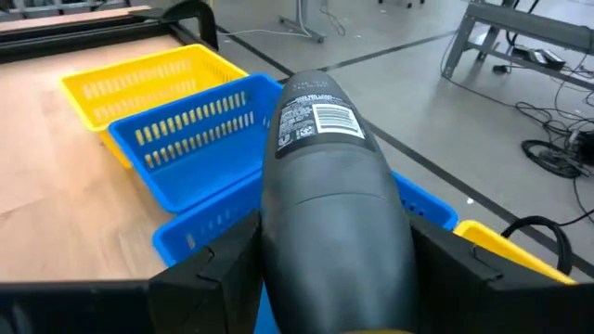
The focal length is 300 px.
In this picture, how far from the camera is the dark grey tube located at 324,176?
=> 8.1 cm
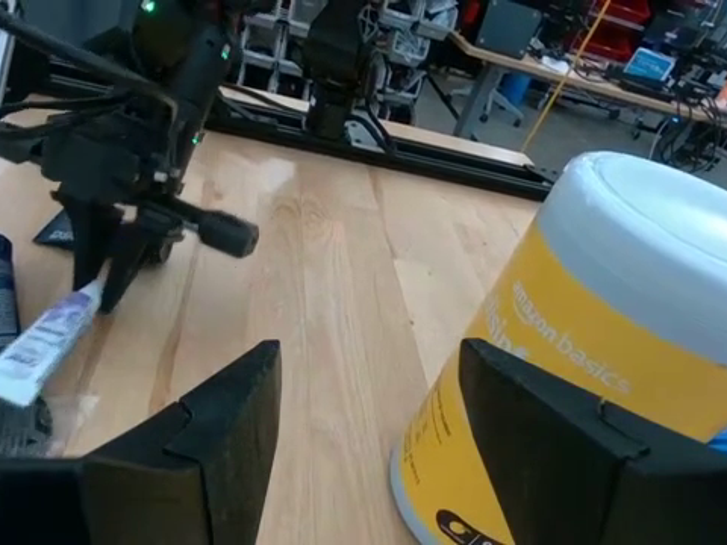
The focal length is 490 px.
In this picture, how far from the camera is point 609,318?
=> 17.7 cm
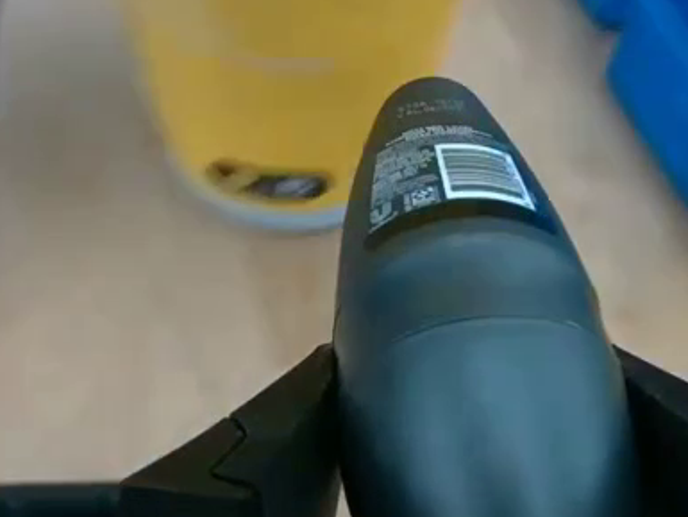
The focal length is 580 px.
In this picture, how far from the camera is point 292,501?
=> 6.9 cm
